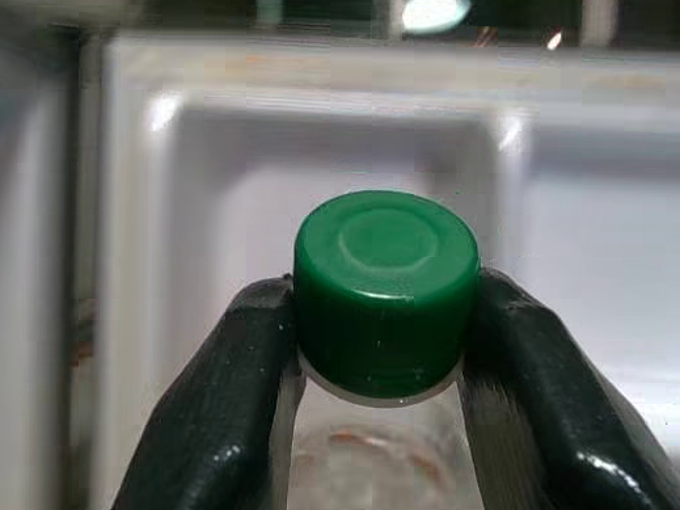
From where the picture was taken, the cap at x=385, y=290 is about 7.7 cm away.
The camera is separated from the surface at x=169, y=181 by 25.5 cm.
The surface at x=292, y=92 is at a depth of 25.9 cm.
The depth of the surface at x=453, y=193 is 26.3 cm.
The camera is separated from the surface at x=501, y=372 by 7.4 cm.
